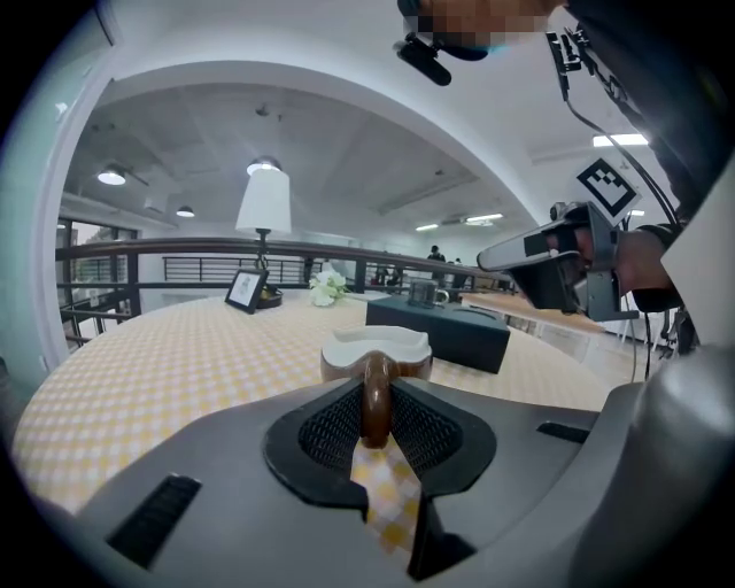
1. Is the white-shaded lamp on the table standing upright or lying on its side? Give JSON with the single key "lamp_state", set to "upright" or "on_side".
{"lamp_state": "upright"}
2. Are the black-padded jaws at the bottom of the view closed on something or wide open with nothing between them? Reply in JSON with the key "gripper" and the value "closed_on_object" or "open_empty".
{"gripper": "closed_on_object"}
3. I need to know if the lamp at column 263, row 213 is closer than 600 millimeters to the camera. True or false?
True.
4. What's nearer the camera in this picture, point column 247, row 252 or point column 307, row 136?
Point column 247, row 252.
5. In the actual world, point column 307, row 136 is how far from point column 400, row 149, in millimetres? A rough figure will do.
Around 1839 millimeters.
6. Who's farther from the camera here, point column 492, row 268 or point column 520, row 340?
Point column 520, row 340.
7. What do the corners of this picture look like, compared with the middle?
Black, from the fisheye view
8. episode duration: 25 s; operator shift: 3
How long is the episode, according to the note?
25 s
